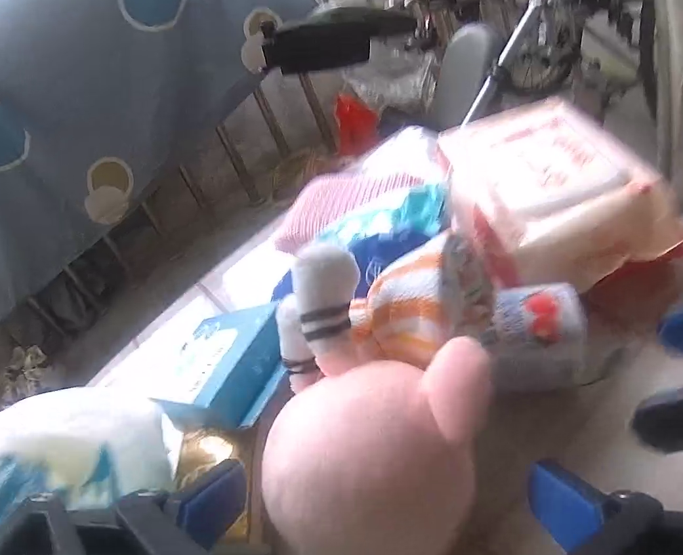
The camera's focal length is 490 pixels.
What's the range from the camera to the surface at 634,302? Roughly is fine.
24 cm, roughly.

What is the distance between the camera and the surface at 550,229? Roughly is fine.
Depth: 24 cm.

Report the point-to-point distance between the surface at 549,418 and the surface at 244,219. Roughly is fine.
roughly 133 cm

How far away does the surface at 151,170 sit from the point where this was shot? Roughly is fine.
Its depth is about 127 cm.

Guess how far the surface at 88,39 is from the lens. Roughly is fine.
103 cm from the camera.

